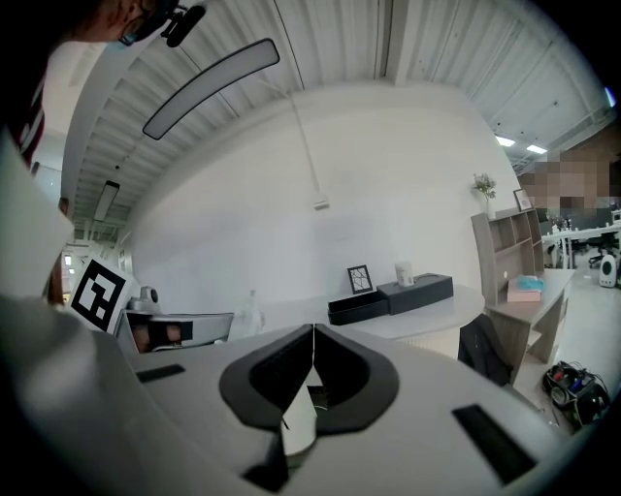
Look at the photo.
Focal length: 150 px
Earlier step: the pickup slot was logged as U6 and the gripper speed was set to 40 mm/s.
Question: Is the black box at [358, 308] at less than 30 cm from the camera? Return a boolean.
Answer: false

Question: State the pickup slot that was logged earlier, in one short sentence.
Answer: The pickup slot was logged as U6.

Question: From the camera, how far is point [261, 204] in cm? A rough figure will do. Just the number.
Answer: 97

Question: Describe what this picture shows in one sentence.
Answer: A fisheye view past a black two-jawed gripper shows a bright room with a white wall, a table holding dark boxes and a small frame, and a wooden desk with shelves on the right.

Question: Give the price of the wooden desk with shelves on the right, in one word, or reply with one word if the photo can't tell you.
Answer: Unknown

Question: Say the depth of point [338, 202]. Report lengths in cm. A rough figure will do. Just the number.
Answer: 87

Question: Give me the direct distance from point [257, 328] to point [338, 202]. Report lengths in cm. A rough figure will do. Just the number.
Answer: 84

